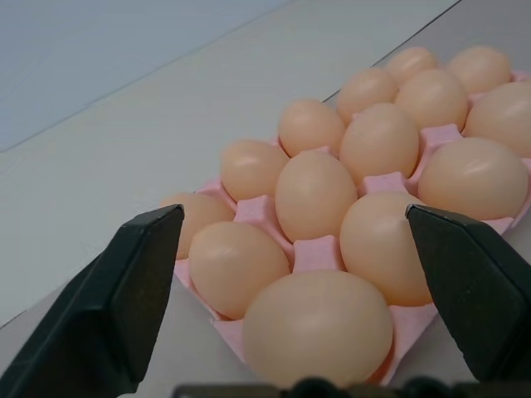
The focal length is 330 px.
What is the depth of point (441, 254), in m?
0.08
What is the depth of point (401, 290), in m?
0.11
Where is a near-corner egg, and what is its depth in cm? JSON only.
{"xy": [318, 327], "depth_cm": 9.2}
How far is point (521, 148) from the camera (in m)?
0.14
